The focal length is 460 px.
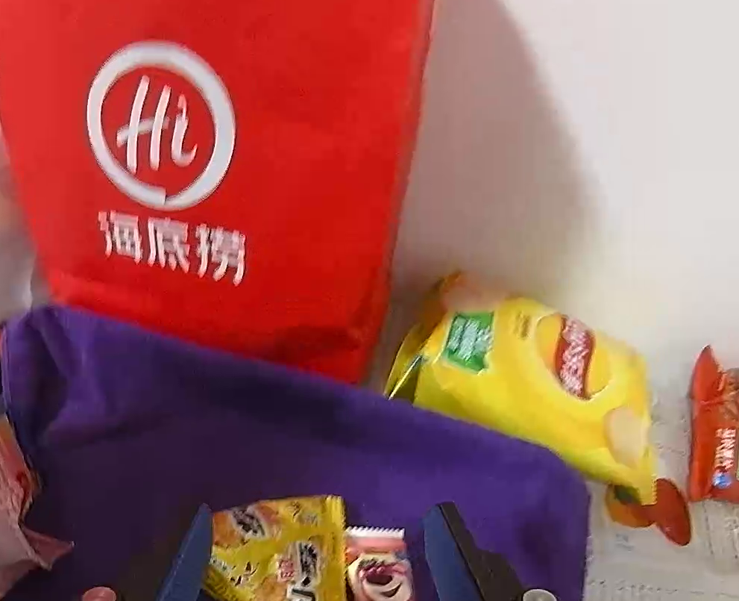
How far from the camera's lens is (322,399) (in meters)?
0.233

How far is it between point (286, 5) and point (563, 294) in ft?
0.879

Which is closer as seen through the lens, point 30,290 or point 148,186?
point 148,186

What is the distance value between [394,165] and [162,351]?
0.162m

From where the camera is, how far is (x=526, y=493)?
209 millimetres

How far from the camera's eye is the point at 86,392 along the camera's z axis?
0.234 m

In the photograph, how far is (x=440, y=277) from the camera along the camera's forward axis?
0.333 meters

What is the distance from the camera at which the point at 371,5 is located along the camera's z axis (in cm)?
13.9

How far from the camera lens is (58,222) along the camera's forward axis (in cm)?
23.1

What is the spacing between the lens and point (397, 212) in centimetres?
22.0

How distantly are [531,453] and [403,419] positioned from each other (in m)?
0.071

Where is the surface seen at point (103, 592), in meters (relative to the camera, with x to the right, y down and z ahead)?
(-0.048, 0.051, 0.060)

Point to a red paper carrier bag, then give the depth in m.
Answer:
[206, 131], 0.185 m

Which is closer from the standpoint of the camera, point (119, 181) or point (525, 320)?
point (119, 181)

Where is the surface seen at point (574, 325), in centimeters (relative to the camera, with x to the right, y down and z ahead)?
(14.1, 1.2, 29.4)

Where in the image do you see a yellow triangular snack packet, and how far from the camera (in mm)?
(281, 564), 149 mm

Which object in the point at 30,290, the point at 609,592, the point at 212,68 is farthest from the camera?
the point at 30,290

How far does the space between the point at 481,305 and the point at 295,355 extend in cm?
12.1

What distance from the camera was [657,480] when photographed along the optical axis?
26.5 centimetres
